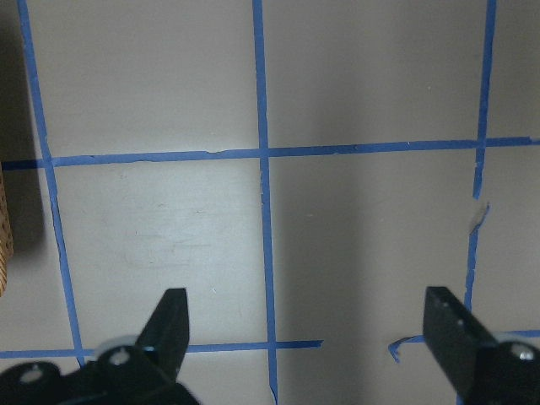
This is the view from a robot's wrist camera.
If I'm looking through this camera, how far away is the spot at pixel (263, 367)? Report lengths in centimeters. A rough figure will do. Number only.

49

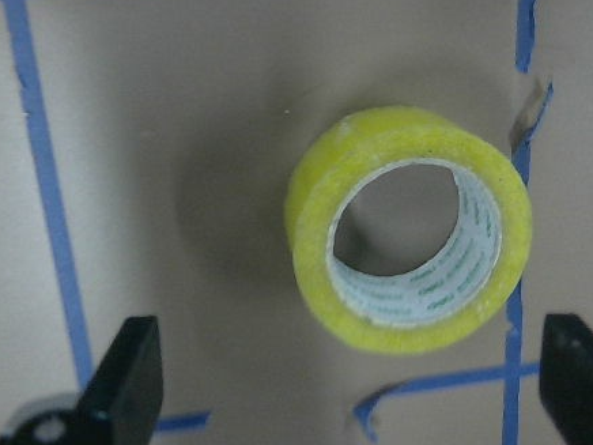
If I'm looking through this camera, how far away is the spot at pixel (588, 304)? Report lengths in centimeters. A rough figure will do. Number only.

37

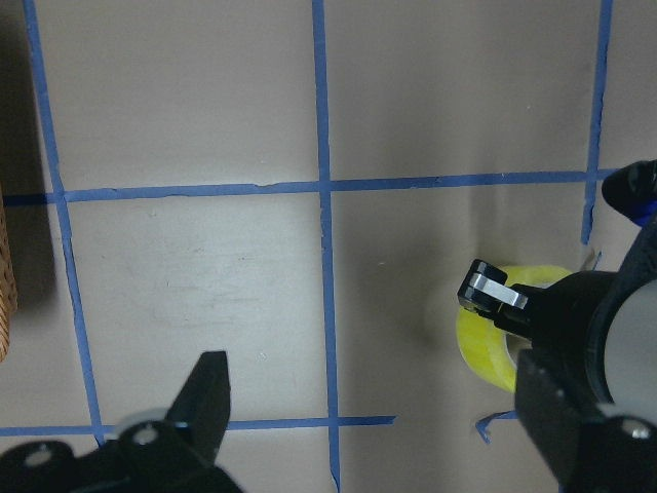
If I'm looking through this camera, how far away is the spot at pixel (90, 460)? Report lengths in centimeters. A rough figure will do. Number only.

10

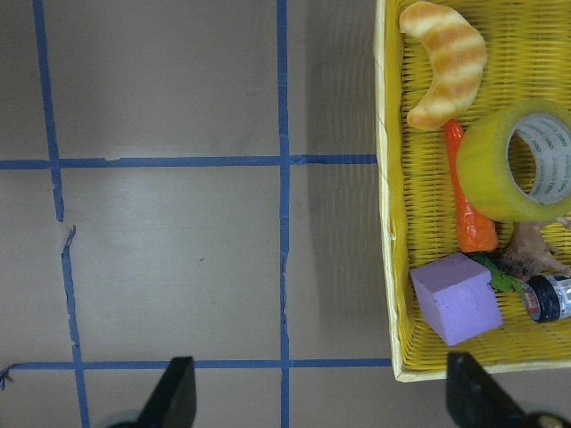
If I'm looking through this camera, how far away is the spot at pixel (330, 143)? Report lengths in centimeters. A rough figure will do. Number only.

43

